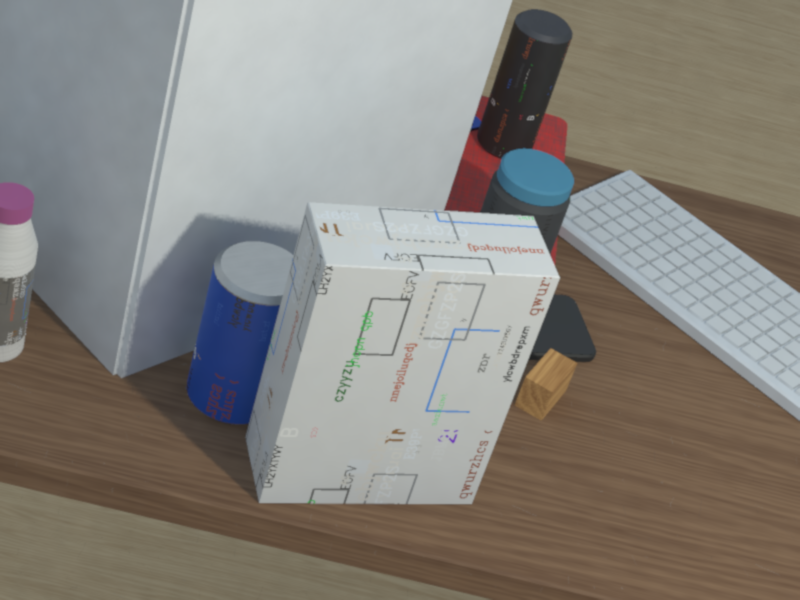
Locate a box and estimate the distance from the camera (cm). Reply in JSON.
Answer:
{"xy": [396, 354], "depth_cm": 110.9}

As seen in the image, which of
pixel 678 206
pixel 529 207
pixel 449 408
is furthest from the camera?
pixel 678 206

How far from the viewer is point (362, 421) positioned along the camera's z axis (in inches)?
45.01

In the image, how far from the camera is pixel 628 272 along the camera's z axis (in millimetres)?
1466

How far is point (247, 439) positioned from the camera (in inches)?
47.82

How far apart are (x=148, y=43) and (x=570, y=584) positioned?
0.464 meters

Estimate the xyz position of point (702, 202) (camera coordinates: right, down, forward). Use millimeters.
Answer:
(282, -91, 1606)

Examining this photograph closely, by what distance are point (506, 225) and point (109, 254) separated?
28.0 centimetres

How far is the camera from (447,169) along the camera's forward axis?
136.5 cm

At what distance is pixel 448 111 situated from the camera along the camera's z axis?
131.3 centimetres

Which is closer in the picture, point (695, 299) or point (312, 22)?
point (312, 22)

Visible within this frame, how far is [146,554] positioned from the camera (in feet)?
7.396

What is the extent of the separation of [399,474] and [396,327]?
0.457 feet

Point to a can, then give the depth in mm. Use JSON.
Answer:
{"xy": [237, 329], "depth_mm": 1168}

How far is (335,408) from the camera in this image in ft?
3.706

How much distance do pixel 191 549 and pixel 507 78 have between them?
0.989 meters

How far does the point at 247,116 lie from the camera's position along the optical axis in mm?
1149

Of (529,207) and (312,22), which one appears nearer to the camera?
(312,22)

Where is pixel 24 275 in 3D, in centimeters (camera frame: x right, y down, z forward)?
(-25.7, -1.7, 117.7)
